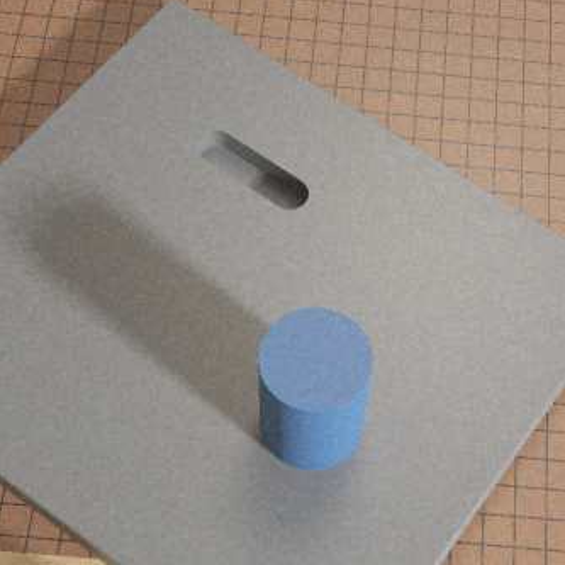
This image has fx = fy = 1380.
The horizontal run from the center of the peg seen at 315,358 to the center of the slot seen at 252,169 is 79 mm.
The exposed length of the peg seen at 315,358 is 38 mm.
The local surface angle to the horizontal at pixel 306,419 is 90 deg.
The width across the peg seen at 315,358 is 27 mm.
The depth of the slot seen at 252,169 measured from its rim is 8 mm.
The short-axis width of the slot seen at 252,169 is 11 mm.
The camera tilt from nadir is 28 deg.
